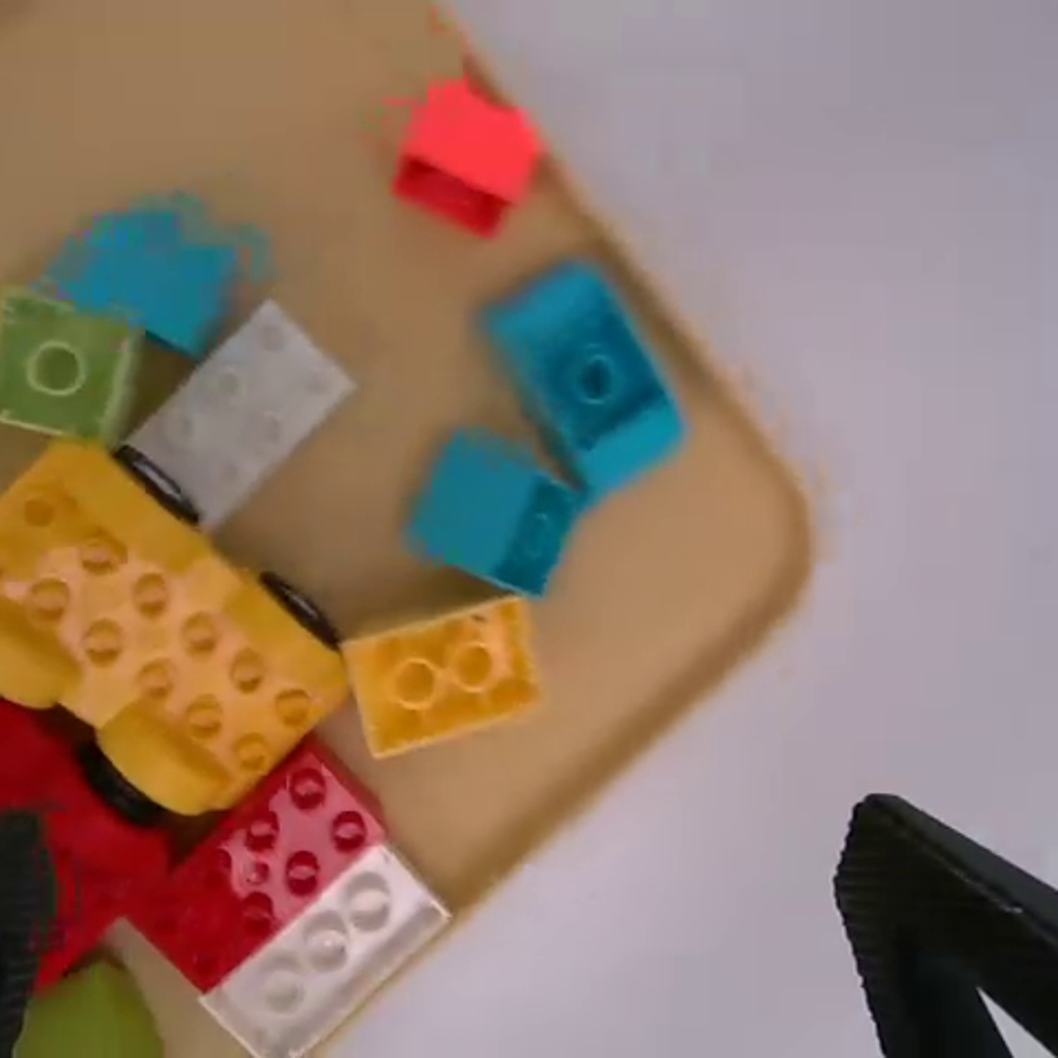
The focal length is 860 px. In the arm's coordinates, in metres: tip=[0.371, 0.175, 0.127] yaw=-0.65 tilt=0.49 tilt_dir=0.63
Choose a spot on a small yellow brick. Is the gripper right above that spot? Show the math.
Small yellow brick: at (444, 677)
Where the gripper would land: (373, 676)
Error right in the picture ≈ 0.019 m
Error up in the picture ≈ 0.000 m
Picture right, in the arm's axes = (cos(yaw), sin(yaw)) = (cos(-0.65), sin(-0.65)) = (0.796, -0.605)
Picture up, in the arm's axes = (-sin(yaw), cos(yaw)) = (0.605, 0.796)
Move = error right · picture right + error up · picture up = 0.019 · (0.796, -0.605) + 0.000 · (0.605, 0.796) = (0.015, -0.011) m
Target = tip + move = (0.371, 0.175) + (0.015, -0.011) = (0.386, 0.164) m
Length of the move = √(0.015² + (-0.011)²) = 0.019 m
Lined up (within 0.02 m)? 0.019 < 0.02, so yes
